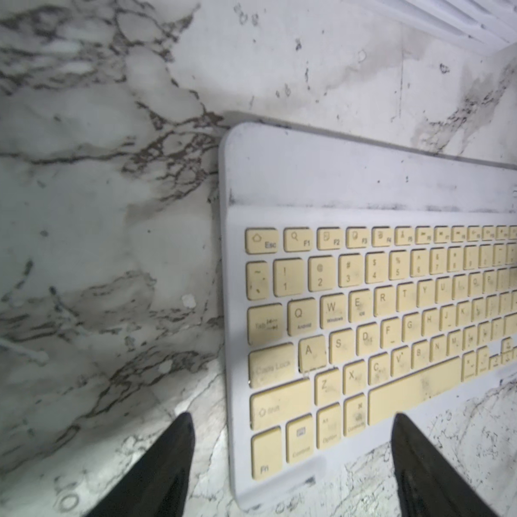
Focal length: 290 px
### Is the yellow keypad seen at (378, 188) positioned to the left or right of the gripper in this frame?
right

### According to the camera on the gripper, do we move up or down to point at the yellow keypad seen at (378, 188)?
up

### What's the approach-axis offset to the yellow keypad seen at (378, 188) from the fingertips, in centimeters? Leave out the unit.
8.1

